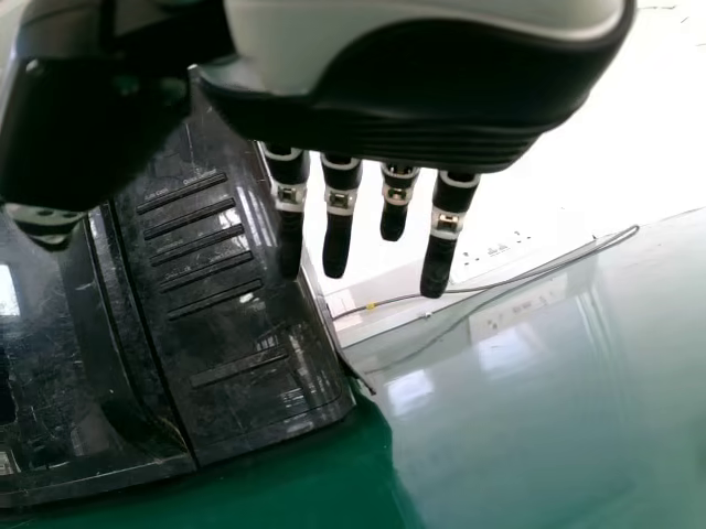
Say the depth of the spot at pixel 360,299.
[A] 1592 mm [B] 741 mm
B
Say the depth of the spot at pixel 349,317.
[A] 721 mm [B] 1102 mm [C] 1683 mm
A
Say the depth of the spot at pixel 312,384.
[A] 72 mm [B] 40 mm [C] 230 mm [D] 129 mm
C
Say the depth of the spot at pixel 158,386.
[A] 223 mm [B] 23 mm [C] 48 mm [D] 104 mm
A
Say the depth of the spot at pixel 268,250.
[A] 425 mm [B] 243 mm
B
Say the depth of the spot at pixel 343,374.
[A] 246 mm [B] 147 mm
A
